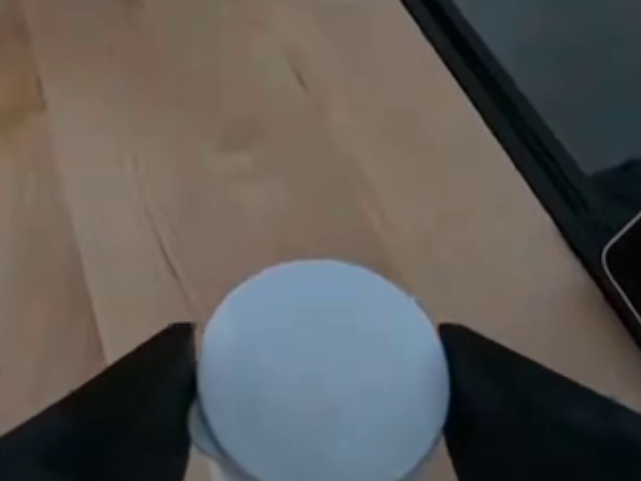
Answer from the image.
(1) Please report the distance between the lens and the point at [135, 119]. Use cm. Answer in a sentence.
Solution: Relative to the camera, the point at [135, 119] sits at a depth of 23.1 centimetres.
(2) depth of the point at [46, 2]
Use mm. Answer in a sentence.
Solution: The distance between the lens and the point at [46, 2] is 262 millimetres.
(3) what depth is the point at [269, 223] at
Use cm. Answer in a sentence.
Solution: Looking through the camera, the point at [269, 223] is about 21.1 centimetres away.
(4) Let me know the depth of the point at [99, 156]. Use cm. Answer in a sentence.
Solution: The depth of the point at [99, 156] is 22.0 centimetres.
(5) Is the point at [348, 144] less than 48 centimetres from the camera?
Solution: yes
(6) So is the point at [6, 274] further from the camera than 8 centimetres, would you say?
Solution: yes
